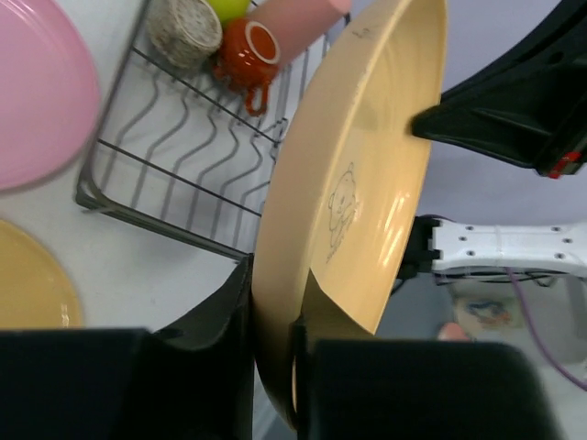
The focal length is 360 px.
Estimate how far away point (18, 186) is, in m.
0.29
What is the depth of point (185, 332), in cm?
7.4
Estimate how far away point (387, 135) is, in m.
0.22
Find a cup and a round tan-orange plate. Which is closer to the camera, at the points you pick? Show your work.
Cup: at (249, 54), depth ≈ 39.5 cm
Round tan-orange plate: at (345, 188), depth ≈ 18.8 cm
Comparison: 18.8 < 39.5
Closer: round tan-orange plate
